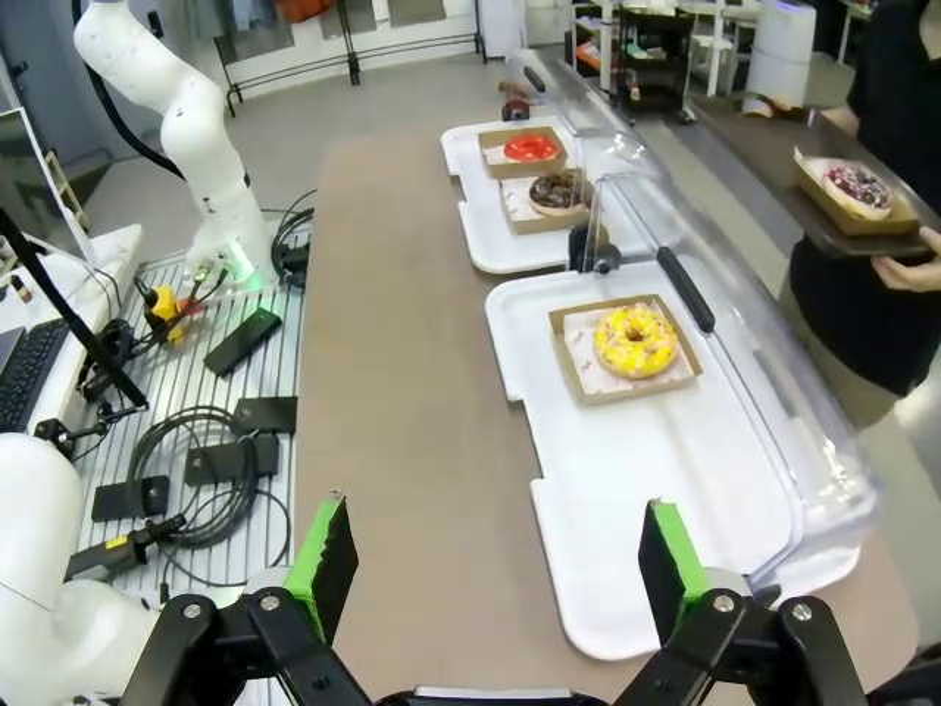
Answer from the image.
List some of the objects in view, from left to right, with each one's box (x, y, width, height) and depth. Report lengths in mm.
1. black computer keyboard: [0, 319, 69, 113]; 783 mm
2. white plastic tray: [441, 116, 184, 159]; 743 mm
3. brown cardboard box: [478, 126, 91, 53]; 939 mm
4. white plastic tray: [487, 262, 372, 398]; 509 mm
5. brown cardboard box: [500, 169, 94, 66]; 829 mm
6. clear plastic cover: [504, 50, 162, 129]; 736 mm
7. red donut: [504, 135, 56, 27]; 878 mm
8. chocolate donut: [529, 171, 55, 44]; 788 mm
9. brown cardboard box: [548, 294, 155, 112]; 564 mm
10. clear plastic cover: [581, 175, 300, 412]; 292 mm
11. yellow donut: [594, 304, 85, 75]; 588 mm

